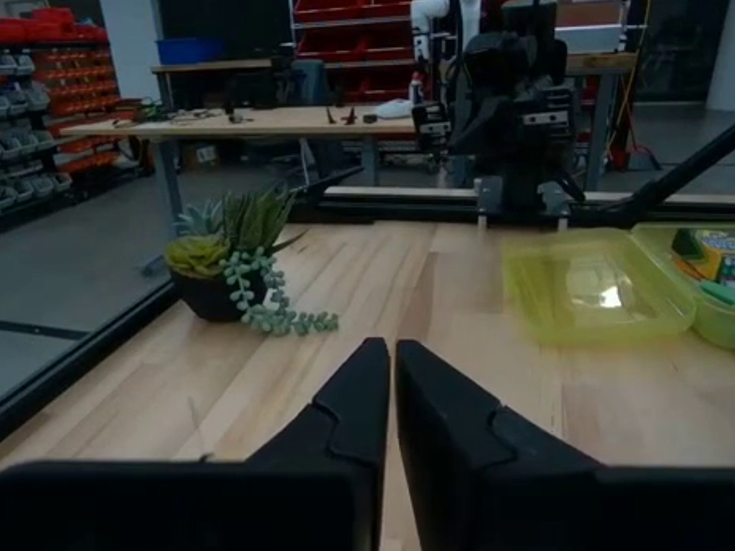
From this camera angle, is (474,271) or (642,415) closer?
(642,415)

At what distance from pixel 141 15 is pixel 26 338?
3.147m

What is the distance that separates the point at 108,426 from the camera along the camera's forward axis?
14.50 inches

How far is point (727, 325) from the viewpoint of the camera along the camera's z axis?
42.7cm

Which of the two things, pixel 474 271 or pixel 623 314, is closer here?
pixel 623 314

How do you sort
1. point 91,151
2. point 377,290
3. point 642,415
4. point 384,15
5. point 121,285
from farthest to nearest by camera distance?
point 91,151
point 384,15
point 121,285
point 377,290
point 642,415

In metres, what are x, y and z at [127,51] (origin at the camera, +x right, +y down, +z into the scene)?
(-2.101, -1.959, 4.403)

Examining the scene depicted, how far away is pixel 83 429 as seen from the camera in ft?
1.199

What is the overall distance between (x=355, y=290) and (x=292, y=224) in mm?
269

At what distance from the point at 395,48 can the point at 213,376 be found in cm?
377.8

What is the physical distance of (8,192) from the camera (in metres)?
4.001

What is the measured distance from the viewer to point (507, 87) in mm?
552

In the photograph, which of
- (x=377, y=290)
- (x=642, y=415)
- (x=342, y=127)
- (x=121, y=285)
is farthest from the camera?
(x=121, y=285)

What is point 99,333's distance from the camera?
0.465 m

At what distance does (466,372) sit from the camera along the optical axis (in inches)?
16.42

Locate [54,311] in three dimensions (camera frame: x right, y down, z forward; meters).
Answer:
(-1.656, 0.189, 2.642)

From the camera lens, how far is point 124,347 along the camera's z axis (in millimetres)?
468

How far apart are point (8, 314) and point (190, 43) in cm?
256.8

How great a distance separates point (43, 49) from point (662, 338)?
5.035m

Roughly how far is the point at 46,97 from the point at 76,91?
29.6 centimetres

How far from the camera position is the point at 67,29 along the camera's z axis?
4.224 m

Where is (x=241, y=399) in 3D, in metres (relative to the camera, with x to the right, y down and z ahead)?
(-0.098, 0.096, 0.393)

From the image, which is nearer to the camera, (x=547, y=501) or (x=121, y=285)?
(x=547, y=501)
